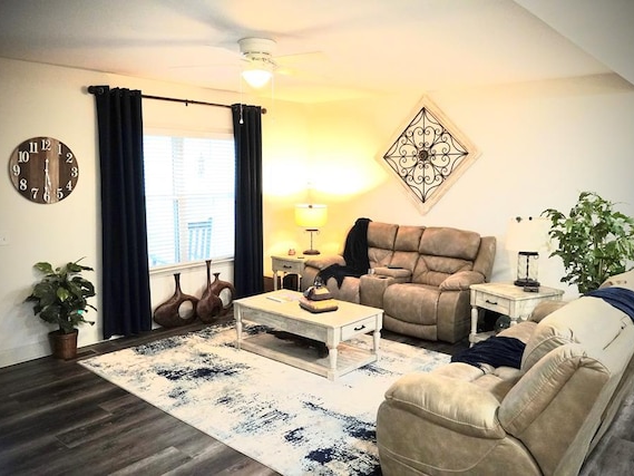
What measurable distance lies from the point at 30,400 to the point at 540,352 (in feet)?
11.5

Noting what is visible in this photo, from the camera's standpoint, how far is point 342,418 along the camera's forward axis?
348 cm

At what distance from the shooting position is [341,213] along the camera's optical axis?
6.98 metres

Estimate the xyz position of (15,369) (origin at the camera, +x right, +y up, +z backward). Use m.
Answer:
(-2.56, -1.11, -4.39)

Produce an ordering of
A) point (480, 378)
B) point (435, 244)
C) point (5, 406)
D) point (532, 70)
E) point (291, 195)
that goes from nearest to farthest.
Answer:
point (480, 378) < point (5, 406) < point (532, 70) < point (435, 244) < point (291, 195)

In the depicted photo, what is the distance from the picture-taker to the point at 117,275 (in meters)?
5.12

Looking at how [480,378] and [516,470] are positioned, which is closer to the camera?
[516,470]

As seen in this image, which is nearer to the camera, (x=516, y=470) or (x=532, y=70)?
(x=516, y=470)

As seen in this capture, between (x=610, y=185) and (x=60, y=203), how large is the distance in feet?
16.6

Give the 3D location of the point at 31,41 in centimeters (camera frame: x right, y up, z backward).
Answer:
(-203, 139, -368)

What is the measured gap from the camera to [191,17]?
10.1 feet

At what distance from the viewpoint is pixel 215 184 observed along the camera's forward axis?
608 centimetres

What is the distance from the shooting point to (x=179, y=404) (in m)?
3.71

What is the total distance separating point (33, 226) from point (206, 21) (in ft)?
8.56

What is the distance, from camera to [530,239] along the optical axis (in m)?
4.55

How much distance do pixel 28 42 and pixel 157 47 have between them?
2.94 feet

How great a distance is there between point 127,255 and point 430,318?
119 inches

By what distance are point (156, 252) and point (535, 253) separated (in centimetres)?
380

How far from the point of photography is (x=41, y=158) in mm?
4568

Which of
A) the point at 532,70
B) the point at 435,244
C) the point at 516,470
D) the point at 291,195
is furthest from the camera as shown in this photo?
the point at 291,195

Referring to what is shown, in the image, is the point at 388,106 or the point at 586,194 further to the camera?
the point at 388,106

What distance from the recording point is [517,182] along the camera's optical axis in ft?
17.6

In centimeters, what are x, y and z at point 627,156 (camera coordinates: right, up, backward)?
(281, 74, -469)
